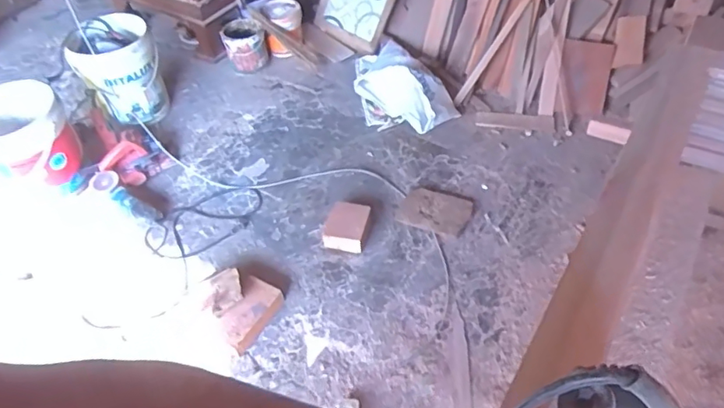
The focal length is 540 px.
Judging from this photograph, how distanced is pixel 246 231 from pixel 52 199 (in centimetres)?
66.0

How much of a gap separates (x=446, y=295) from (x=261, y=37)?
144.1cm

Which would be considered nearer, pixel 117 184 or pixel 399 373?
pixel 399 373

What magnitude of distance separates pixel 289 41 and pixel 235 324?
1399mm

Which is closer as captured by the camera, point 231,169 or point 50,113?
point 50,113

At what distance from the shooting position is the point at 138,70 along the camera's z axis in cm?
201.8

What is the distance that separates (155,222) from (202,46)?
1.026m

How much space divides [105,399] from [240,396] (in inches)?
3.46

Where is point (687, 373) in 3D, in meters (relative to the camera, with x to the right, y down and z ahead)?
(0.754, 0.392, 1.253)

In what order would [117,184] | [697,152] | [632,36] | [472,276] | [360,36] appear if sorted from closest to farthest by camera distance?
[697,152], [472,276], [117,184], [632,36], [360,36]

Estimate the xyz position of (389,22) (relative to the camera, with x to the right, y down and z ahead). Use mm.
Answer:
(127, -834, 2486)

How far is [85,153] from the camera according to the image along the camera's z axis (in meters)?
2.007

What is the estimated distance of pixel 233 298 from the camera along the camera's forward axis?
1540 millimetres

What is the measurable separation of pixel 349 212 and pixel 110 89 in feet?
3.400

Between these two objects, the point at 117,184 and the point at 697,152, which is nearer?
the point at 697,152

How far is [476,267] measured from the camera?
171.0 centimetres

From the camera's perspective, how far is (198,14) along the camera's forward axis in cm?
238.5

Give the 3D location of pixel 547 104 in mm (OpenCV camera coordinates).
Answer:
(750, -401, 2187)

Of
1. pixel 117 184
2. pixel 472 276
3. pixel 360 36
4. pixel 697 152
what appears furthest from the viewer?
pixel 360 36

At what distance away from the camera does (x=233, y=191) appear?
196.0cm

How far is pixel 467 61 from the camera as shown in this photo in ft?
7.626

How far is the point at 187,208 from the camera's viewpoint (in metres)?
1.912

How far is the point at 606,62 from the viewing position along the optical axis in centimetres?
213.6
